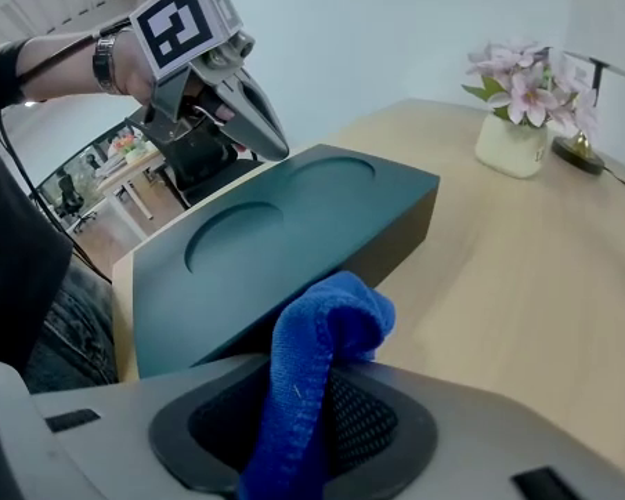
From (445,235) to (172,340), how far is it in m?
0.245

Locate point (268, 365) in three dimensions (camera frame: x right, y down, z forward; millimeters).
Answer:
(-21, 56, 91)

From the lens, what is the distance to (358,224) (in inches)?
5.07

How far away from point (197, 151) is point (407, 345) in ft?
4.805

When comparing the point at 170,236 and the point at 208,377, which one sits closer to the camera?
the point at 208,377

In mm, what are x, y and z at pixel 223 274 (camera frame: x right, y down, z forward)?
(-60, 16, 131)

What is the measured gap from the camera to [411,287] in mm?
164

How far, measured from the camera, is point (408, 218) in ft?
0.462

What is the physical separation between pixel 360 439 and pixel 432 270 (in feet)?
0.489

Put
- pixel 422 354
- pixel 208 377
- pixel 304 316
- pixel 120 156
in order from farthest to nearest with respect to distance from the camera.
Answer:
pixel 120 156, pixel 422 354, pixel 304 316, pixel 208 377

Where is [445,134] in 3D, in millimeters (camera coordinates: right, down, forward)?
(280, -241, 361)

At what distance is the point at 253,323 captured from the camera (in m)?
0.102

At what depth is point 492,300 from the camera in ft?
0.452

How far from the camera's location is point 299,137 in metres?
1.220

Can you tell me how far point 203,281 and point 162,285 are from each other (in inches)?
1.54

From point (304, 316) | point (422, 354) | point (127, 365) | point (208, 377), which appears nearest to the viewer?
point (208, 377)

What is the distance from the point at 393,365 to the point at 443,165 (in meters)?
0.303

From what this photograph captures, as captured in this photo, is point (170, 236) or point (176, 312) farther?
point (170, 236)

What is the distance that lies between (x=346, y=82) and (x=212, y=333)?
105.2 cm

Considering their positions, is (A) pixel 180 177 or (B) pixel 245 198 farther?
(A) pixel 180 177

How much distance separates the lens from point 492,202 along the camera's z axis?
0.687 feet

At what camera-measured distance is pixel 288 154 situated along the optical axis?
215mm

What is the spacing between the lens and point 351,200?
14.7cm
